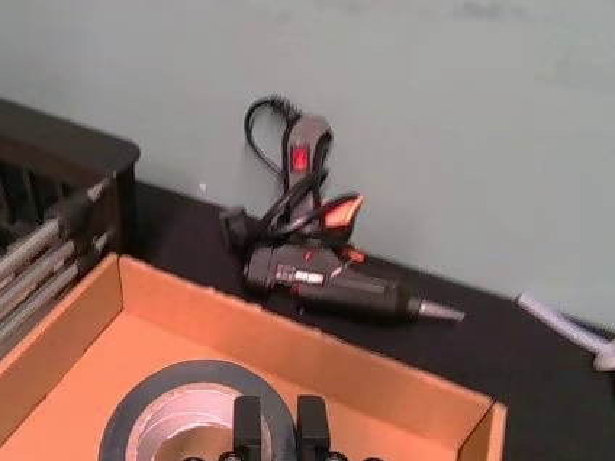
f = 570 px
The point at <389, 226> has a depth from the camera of 365 mm.
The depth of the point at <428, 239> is 361 mm.
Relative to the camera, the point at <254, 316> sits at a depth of 275 mm.
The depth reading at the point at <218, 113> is 362 mm.
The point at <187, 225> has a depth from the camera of 385 mm.
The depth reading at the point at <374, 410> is 279 mm.
